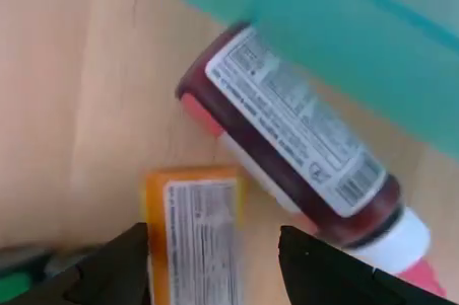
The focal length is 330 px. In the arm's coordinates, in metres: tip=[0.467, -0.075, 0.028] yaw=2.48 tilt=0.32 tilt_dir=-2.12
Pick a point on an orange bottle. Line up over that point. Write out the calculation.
Orange bottle: pixel (193, 260)
Spot straight below the gripper: (212, 238)
Error right in the picture ≈ -0.007 m
Error up in the picture ≈ -0.006 m
Picture right, in the arm's axes = (cos(yaw), sin(yaw)) = (cos(2.48), sin(2.48)) = (-0.789, 0.614)
Picture up, in the arm's axes = (-sin(yaw), cos(yaw)) = (-0.614, -0.789)
Move = error right * picture right + error up * picture up = -0.007 * (-0.789, 0.614) + (-0.006) * (-0.614, -0.789) = (0.009, 0.000) m
Target = tip + move = (0.467, -0.075) + (0.009, 0.000) = (0.476, -0.075) m
Distance to move = sqrt(0.009^2 + 0.000^2) = 0.009 m
Lined up already (within 0.02 m)? 0.009 < 0.02, so yes
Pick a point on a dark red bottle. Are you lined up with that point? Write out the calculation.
Dark red bottle: pixel (289, 138)
Spot straight below the gripper: (212, 238)
Error right in the picture ≈ 0.022 m
Error up in the picture ≈ 0.032 m
Picture right, in the arm's axes = (cos(yaw), sin(yaw)) = (cos(2.48), sin(2.48)) = (-0.789, 0.614)
Picture up, in the arm's axes = (-sin(yaw), cos(yaw)) = (-0.614, -0.789)
Move = error right * picture right + error up * picture up = 0.022 * (-0.789, 0.614) + 0.032 * (-0.614, -0.789) = (-0.037, -0.012) m
Target = tip + move = (0.467, -0.075) + (-0.037, -0.012) = (0.430, -0.087) m
Distance to move = sqrt((-0.037)^2 + (-0.012)^2) = 0.039 m
Lined up (within 0.02 m)? 0.039 >= 0.02, so no
